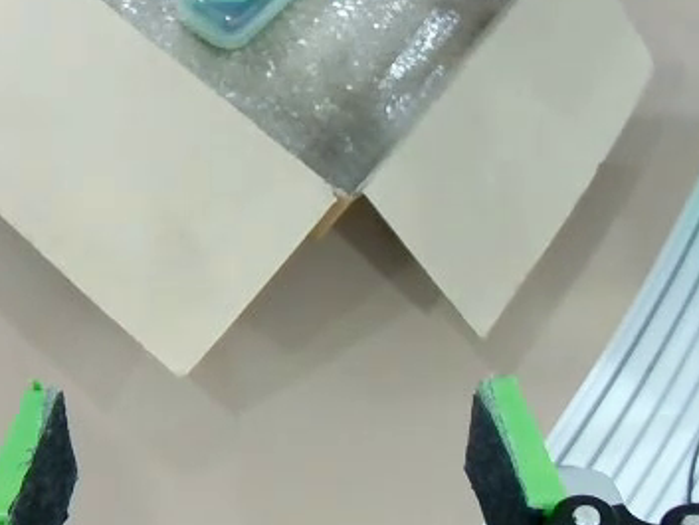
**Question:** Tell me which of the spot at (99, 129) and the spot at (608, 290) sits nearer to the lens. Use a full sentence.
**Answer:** Looking at the spot at (99, 129) and the spot at (608, 290), the camera sits closer to the spot at (99, 129).

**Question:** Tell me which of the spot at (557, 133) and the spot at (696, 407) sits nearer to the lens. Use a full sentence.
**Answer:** Looking at the spot at (557, 133) and the spot at (696, 407), the camera sits closer to the spot at (557, 133).

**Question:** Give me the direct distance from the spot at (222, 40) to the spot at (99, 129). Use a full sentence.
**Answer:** The distance separating the spot at (222, 40) and the spot at (99, 129) is roughly 126 mm.

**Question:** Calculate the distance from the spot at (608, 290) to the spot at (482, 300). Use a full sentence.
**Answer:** Taking depth into account, the spot at (608, 290) and the spot at (482, 300) are 146 mm apart.

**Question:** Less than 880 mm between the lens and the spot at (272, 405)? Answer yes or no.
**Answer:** Yes.

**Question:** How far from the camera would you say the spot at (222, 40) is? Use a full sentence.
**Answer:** The photo places the spot at (222, 40) at a depth of 446 mm.

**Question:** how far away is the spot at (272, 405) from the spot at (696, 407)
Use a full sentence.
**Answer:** Going straight from the spot at (696, 407) to the spot at (272, 405) covers 460 mm.

